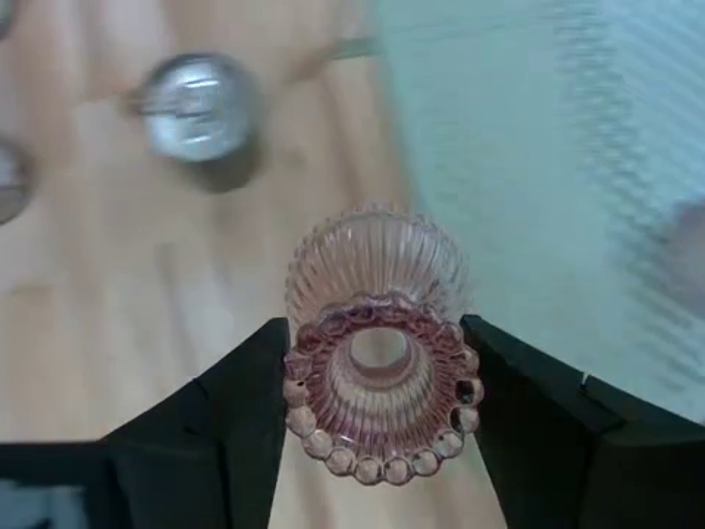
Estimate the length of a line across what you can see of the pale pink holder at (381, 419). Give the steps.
Physical size ≈ 3.3 cm
Edge pixels: (294, 345), (464, 345)
Size in pixels = 464 − 294 = 170 px
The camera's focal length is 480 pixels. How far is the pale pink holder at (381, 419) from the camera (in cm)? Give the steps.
Distance from the camera = focal length × physical size / size in pixels = 480 × 3.3 / 170 = 9.3 cm
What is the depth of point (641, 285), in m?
0.291
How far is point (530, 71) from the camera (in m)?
0.332
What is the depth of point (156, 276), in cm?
38.5
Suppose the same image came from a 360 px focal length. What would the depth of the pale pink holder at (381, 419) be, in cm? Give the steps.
Distance from the camera = focal length × physical size / size in pixels = 360 × 3.3 / 170 = 7.0 cm
